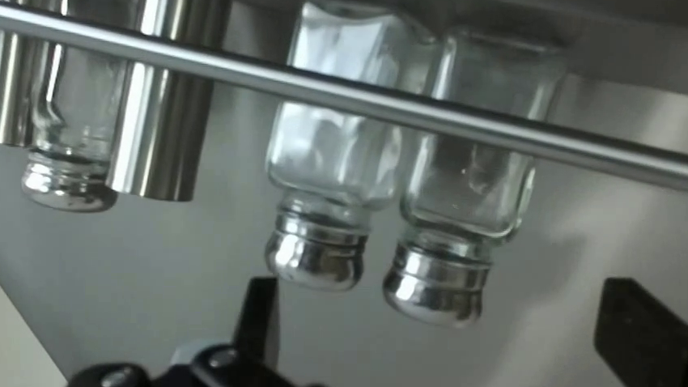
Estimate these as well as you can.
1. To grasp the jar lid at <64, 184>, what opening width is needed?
20 millimetres
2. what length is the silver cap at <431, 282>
33 millimetres
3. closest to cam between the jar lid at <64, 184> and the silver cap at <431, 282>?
The silver cap
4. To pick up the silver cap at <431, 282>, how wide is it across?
23 millimetres
